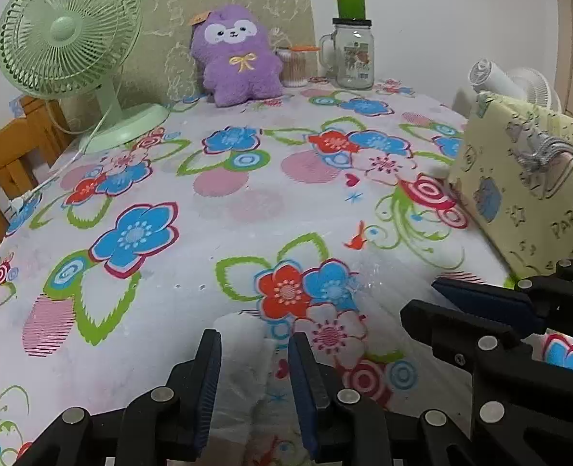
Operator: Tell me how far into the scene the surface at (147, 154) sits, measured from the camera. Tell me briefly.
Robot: About 35.0cm from the camera.
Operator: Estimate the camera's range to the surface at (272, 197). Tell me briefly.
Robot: 25.0cm, roughly.
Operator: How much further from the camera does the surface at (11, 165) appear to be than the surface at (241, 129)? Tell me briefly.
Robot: Just about 7.2cm.
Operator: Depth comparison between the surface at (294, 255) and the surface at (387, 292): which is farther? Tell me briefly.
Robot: the surface at (294, 255)
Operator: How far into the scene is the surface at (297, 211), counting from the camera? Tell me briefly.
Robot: Somewhere near 23.2cm.
